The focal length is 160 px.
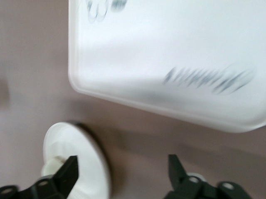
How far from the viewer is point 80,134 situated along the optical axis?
0.295m

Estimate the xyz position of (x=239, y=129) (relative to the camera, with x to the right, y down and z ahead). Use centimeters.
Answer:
(10.9, 3.0, 16.5)

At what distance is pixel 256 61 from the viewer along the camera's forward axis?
149mm

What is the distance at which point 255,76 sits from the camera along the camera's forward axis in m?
0.151

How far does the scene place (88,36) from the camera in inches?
10.45

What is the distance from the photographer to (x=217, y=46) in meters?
0.165

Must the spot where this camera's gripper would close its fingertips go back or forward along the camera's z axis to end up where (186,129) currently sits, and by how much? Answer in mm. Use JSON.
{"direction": "forward", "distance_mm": 36}

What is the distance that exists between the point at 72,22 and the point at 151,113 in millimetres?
215

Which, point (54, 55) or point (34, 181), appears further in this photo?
point (34, 181)

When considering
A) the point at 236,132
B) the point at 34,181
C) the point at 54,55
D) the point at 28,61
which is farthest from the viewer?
the point at 34,181

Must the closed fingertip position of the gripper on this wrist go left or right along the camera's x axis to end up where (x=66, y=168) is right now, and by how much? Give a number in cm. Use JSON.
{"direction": "left", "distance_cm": 4.2}

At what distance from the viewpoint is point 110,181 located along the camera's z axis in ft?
0.952

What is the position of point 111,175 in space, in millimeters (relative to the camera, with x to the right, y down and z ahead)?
(-40, 135, 286)

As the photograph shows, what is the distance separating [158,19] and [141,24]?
25 millimetres

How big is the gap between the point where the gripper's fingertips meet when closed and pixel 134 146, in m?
0.089

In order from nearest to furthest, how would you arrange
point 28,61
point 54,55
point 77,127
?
point 77,127 → point 54,55 → point 28,61

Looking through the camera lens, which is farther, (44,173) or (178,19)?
(44,173)

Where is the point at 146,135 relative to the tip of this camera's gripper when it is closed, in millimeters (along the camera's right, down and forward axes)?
(29, -8, 71)

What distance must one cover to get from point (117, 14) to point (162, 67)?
10.5 centimetres

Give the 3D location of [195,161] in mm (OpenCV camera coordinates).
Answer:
(77, 77, 199)

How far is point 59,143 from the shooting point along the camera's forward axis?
13.48 inches

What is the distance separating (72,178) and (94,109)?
0.165 meters

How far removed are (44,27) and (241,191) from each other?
1.367 ft

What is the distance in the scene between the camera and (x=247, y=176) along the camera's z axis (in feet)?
0.556

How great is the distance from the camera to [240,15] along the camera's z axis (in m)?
0.151

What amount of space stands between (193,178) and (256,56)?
0.414 feet

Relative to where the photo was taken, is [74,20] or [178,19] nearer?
[178,19]
